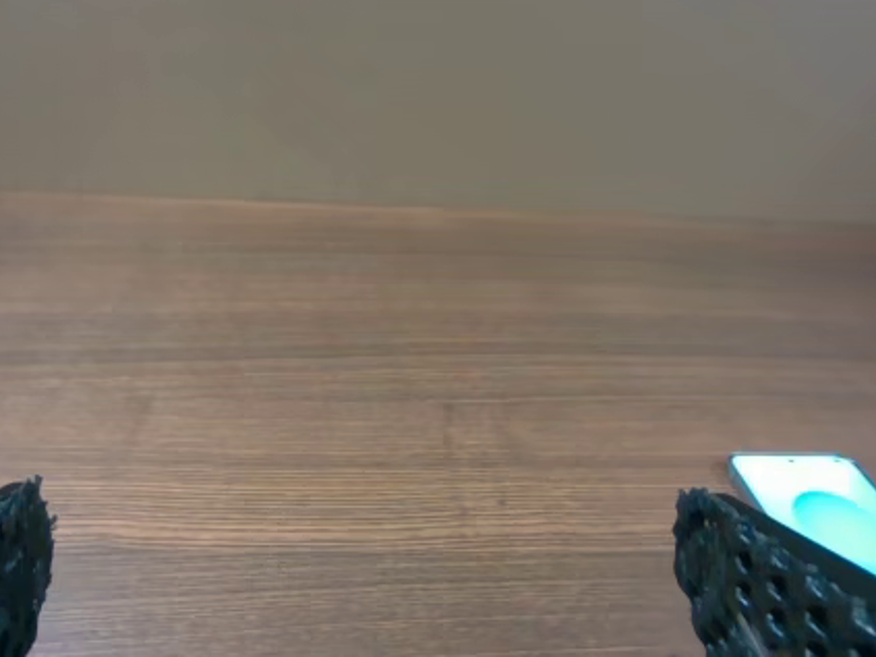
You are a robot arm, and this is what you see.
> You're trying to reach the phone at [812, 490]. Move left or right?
right
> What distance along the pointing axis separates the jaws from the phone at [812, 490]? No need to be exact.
~19 centimeters
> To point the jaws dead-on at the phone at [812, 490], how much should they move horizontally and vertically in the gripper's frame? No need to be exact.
right: 22 centimeters / down: 17 centimeters
